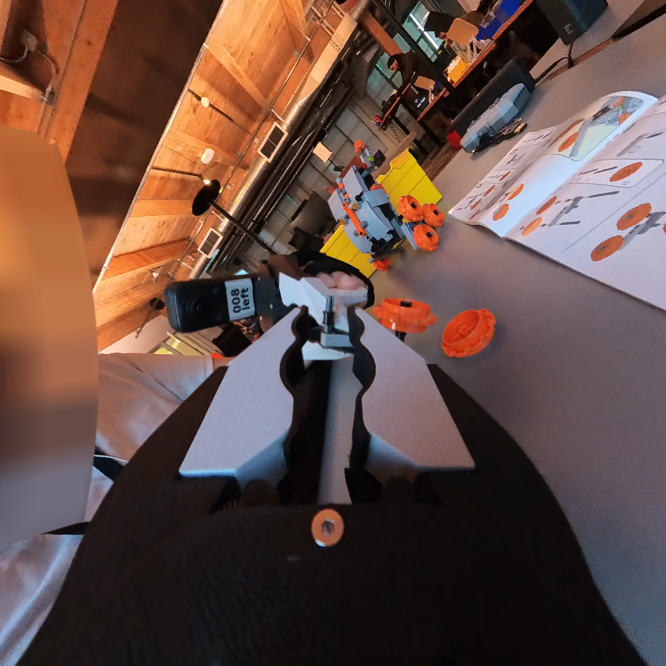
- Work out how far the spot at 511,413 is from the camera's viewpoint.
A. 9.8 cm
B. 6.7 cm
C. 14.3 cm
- C
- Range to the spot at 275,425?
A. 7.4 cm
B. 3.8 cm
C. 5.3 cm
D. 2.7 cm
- A
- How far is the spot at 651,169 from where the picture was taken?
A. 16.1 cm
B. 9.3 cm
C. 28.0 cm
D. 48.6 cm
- A
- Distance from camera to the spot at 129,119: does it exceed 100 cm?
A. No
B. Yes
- B
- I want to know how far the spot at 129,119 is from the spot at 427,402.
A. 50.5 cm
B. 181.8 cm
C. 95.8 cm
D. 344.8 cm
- D
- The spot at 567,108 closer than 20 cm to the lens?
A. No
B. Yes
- A
